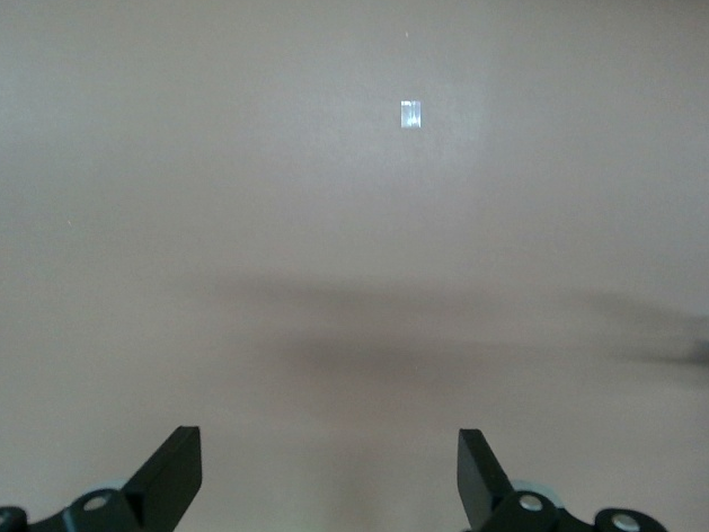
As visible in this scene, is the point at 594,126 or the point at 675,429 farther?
the point at 675,429

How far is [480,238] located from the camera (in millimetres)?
567

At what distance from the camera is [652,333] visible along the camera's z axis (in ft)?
1.89

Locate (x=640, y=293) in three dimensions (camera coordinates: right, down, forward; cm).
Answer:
(37.7, 3.6, 56.7)

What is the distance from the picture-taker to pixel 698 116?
1.725 feet

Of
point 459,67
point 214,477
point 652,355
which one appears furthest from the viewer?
point 214,477

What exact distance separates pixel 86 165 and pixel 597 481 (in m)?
0.84

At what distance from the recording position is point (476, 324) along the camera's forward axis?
0.59 metres

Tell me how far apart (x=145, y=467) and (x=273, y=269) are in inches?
18.76

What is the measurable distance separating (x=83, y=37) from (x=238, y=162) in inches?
9.64

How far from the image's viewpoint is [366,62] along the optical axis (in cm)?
53.8

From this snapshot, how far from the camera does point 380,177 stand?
0.56m

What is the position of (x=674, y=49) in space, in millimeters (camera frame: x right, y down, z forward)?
(380, -257, 515)

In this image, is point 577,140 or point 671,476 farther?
point 671,476

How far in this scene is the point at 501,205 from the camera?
55.9 cm

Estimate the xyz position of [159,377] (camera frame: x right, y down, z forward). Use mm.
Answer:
(-282, 161, 628)

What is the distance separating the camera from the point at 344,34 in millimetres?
534

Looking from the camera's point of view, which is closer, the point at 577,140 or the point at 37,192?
the point at 577,140

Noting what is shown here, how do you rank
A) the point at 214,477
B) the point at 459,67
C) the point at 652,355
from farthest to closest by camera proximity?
the point at 214,477 → the point at 652,355 → the point at 459,67

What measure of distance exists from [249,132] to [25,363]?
475mm

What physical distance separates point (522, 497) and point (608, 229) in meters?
0.54

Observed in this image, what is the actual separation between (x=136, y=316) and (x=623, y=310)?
0.67 meters

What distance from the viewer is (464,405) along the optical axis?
1.996 ft
